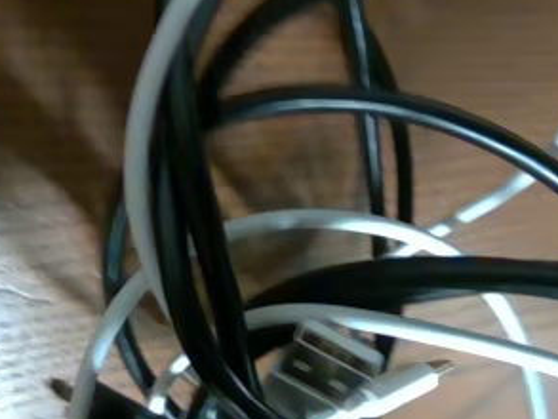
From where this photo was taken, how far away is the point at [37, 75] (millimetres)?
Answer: 116 mm
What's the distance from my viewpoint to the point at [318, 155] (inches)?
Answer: 6.5 in
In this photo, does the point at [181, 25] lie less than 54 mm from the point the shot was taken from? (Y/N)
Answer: N
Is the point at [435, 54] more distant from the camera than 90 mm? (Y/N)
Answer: Y
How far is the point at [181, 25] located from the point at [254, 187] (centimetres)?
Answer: 6.7 cm
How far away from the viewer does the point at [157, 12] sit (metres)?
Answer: 0.123 m
